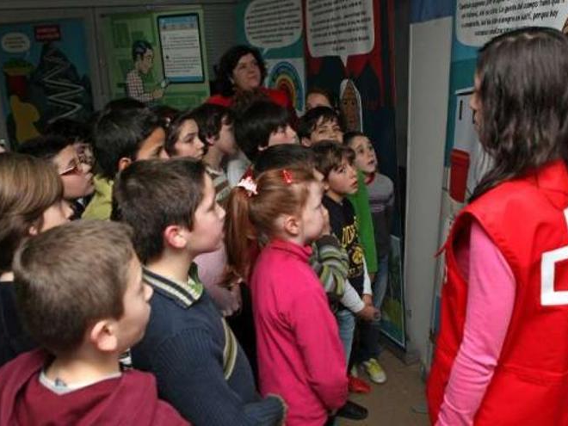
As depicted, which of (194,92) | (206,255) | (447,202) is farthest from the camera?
(194,92)

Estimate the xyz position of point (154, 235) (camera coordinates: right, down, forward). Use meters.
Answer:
(-0.28, 0.05, 1.21)

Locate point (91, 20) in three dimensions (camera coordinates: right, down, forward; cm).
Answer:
(-180, -180, 523)

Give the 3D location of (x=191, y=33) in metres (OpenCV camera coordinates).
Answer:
(-0.69, -1.33, 4.15)

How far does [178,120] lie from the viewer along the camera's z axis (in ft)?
8.02

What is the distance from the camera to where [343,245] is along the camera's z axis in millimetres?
2312

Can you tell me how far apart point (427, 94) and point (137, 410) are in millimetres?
1997

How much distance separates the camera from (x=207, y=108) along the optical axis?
8.88 ft

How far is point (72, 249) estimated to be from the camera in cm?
95

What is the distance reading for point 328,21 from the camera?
10.9 ft

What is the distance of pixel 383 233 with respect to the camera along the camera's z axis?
2.79 meters

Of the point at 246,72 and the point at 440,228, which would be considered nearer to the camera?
the point at 440,228

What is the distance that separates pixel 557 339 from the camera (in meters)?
1.14

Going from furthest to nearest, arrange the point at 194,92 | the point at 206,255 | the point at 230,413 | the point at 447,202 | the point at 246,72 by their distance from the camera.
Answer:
1. the point at 194,92
2. the point at 246,72
3. the point at 447,202
4. the point at 206,255
5. the point at 230,413

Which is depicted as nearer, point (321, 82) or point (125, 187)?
point (125, 187)

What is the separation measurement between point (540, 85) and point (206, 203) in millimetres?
734

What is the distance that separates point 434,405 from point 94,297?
2.78 feet

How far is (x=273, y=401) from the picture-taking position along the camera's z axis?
4.31ft

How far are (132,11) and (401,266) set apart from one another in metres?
3.66

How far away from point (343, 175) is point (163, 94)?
2684 mm

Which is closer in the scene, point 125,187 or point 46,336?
point 46,336

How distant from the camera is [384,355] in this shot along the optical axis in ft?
10.1

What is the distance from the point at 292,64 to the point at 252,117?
5.00ft
